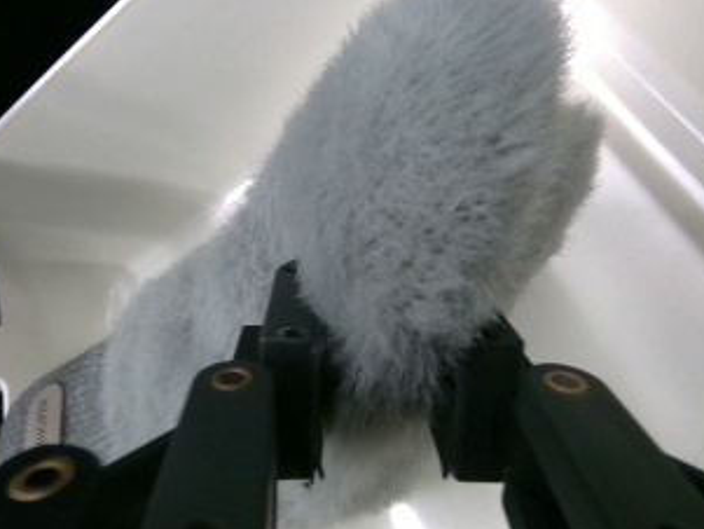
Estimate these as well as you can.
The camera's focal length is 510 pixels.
(1) What's nearer the camera in this picture, the spot at <672, 235> or the spot at <118, 225>?
Solution: the spot at <672, 235>
(2) What's nearer the camera in this picture, the spot at <78, 331> or the spot at <274, 319>?
Solution: the spot at <274, 319>
(3) What's nearer the camera in this picture, the spot at <398, 80> or the spot at <129, 141>?
Solution: the spot at <398, 80>
